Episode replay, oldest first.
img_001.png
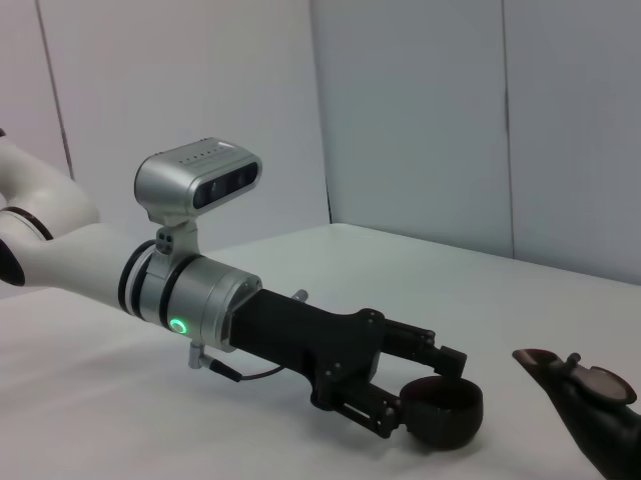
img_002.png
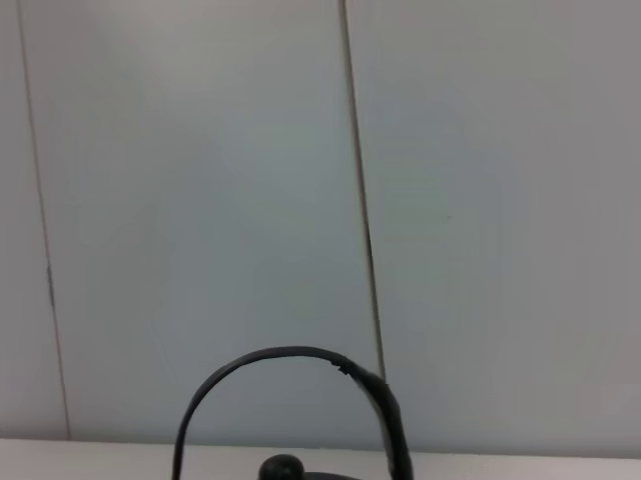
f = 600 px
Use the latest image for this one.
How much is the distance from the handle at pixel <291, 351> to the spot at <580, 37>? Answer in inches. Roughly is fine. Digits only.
15

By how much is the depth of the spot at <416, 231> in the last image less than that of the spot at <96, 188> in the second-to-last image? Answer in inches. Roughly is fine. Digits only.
11

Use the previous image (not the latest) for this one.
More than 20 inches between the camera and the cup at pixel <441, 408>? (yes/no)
no

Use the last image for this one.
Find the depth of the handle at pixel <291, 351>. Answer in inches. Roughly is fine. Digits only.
24

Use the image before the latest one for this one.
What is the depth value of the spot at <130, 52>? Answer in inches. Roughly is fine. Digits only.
33

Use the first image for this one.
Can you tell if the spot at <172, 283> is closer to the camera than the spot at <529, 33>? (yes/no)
yes

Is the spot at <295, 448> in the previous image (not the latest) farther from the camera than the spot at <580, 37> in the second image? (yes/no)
no

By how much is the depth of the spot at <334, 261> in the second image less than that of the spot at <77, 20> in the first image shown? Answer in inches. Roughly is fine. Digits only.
7

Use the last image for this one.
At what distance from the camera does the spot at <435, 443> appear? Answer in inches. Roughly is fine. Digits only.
23

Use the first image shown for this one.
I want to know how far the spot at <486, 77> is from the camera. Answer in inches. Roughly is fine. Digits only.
29

